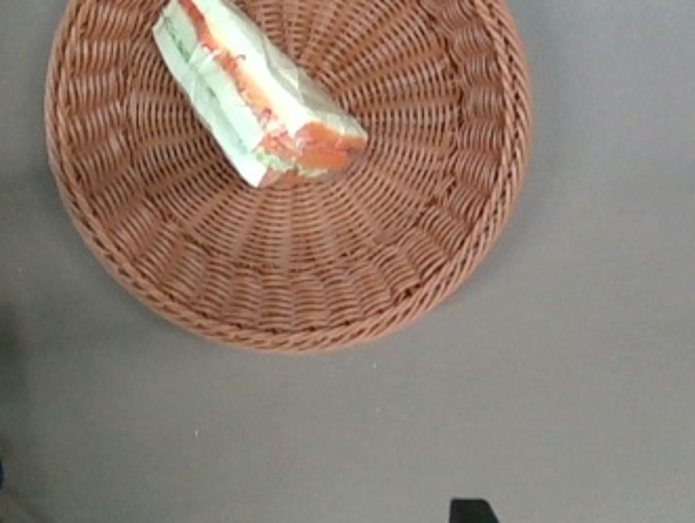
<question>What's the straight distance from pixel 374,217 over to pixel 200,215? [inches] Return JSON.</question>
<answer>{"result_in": 4.6}</answer>
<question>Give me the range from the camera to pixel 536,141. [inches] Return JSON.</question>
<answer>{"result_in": 21.3}</answer>
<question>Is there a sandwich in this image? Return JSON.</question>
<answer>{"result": true}</answer>
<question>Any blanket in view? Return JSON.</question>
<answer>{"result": false}</answer>
